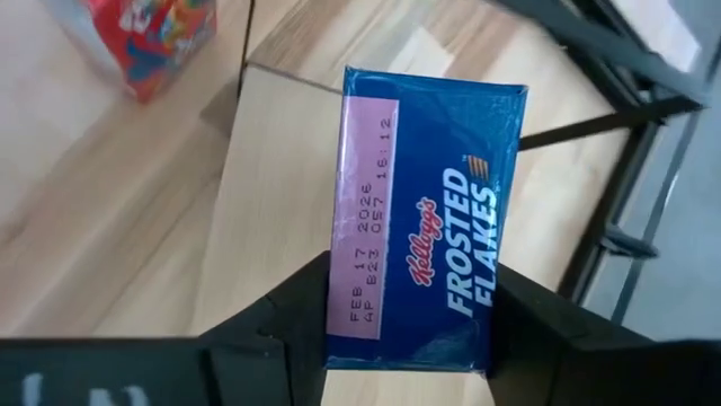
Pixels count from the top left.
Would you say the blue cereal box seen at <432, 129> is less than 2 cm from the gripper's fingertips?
no

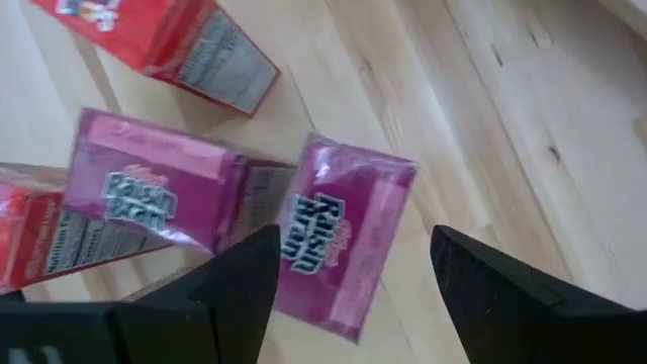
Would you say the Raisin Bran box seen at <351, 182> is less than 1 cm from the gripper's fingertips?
no

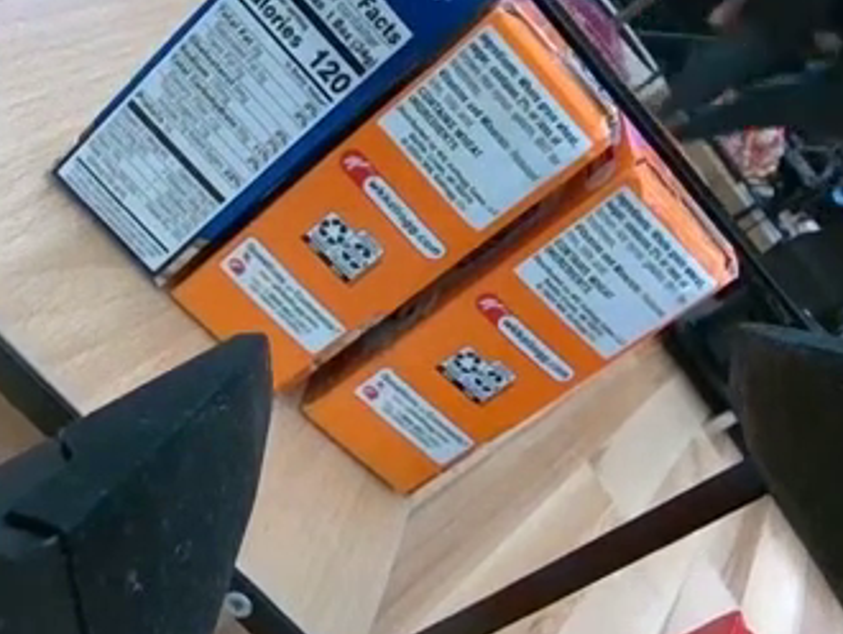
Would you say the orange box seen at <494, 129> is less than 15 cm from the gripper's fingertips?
yes

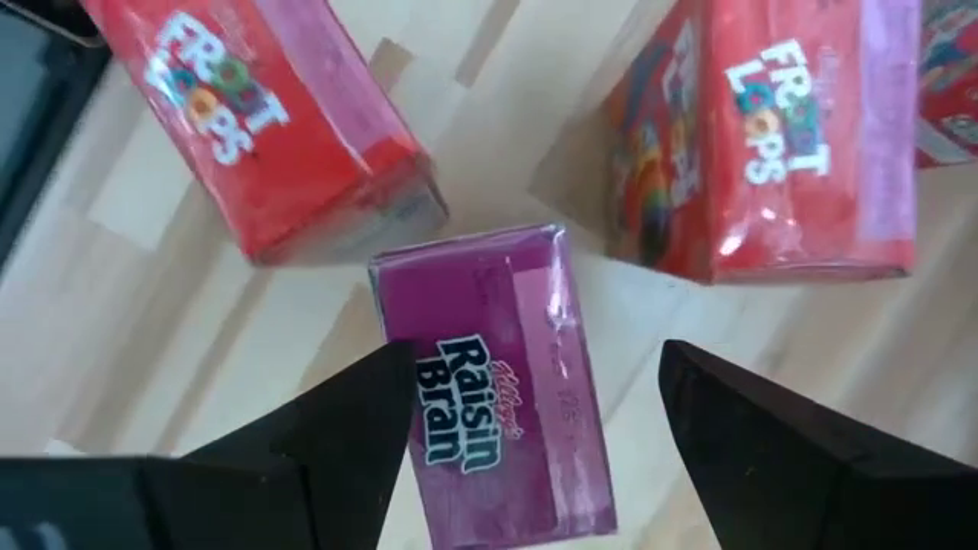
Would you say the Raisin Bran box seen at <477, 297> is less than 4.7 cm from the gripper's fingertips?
yes

